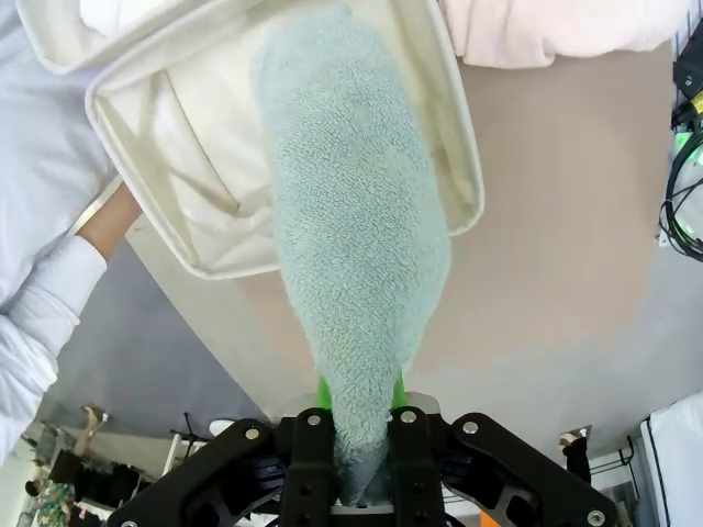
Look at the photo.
1. For this image, determine the depth of the spot at pixel (298, 94). I need it in cm.
15.5 cm
2. distance from camera to the green towel at (352, 254) in cm?
13.1 cm
3. Any idea how far the green towel at (352, 254) is from the spot at pixel (232, 389) in cm?
257.3 cm
4. If you measured straight from the spot at pixel (219, 329) to the spot at pixel (121, 489) with a ruler, what would you get in cm?
372.1 cm
5. Report the depth value at the spot at pixel (219, 329). I need it in cm.
205.1 cm
6. How far from the camera would you say the spot at pixel (315, 226) is in cm?
13.6 cm
